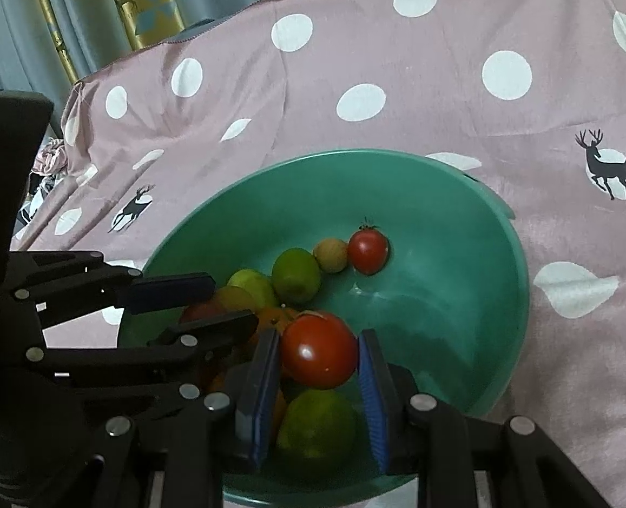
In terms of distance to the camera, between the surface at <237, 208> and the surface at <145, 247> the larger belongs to the surface at <145, 247>.
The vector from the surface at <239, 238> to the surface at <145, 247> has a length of 167 mm.
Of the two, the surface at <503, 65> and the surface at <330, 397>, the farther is the surface at <503, 65>.
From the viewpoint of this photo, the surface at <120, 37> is 812 mm away.
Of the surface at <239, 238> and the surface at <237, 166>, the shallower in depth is the surface at <239, 238>.
